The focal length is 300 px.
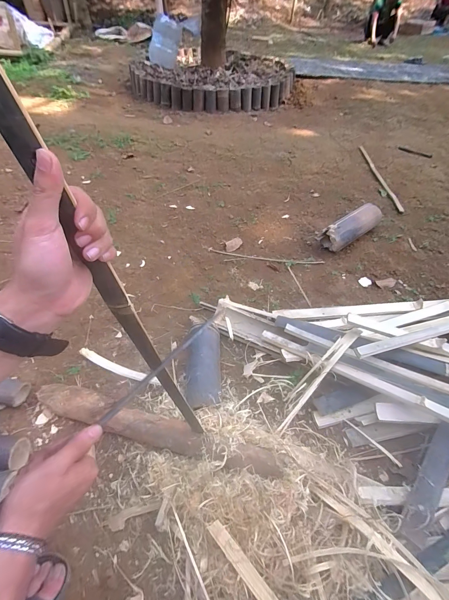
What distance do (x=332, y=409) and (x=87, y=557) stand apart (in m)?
0.57

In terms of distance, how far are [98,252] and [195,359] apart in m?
0.53

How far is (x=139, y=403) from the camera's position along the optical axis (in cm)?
73.0

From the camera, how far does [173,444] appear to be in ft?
2.07

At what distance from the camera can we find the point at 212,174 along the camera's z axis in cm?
165.2

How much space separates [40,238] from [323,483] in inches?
25.87

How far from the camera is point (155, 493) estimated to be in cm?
58.9

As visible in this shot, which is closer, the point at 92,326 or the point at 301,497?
the point at 301,497

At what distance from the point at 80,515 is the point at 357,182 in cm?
180.1

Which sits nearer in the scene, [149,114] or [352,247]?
[352,247]

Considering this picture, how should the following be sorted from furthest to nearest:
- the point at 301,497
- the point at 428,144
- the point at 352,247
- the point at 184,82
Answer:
the point at 184,82
the point at 428,144
the point at 352,247
the point at 301,497

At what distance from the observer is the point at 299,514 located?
0.56 meters

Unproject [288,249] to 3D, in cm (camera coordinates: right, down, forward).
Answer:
(26.5, -20.8, 122.1)

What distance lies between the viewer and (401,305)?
99.7cm

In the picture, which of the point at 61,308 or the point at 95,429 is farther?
the point at 95,429

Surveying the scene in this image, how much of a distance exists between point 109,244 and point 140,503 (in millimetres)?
553

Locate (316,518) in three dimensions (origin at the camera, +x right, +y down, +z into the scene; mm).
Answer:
(170, 403, 548)

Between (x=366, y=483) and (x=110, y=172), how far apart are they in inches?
65.12

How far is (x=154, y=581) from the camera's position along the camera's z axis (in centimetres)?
51.5

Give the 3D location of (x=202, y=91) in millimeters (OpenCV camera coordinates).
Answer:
(-163, -1568, 2243)

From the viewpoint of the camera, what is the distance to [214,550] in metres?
0.54

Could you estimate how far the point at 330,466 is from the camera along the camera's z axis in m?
0.65

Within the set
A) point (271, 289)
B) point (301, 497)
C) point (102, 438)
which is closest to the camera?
point (301, 497)
